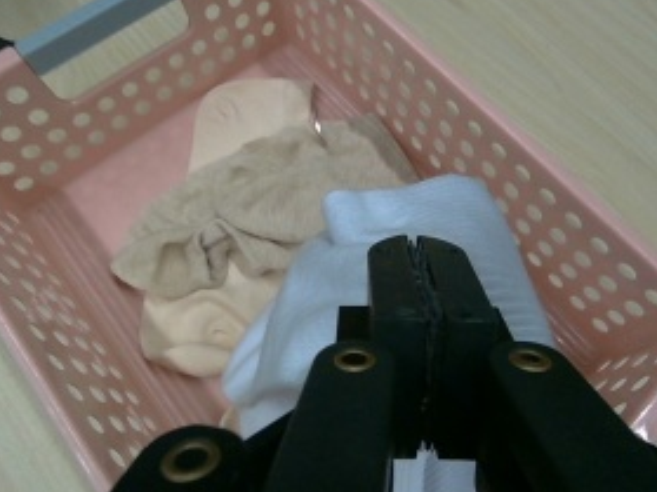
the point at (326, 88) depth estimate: 324 millimetres
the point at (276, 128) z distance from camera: 309 millimetres
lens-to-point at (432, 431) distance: 82 millimetres
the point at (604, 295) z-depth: 226 millimetres
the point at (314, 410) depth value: 63 millimetres
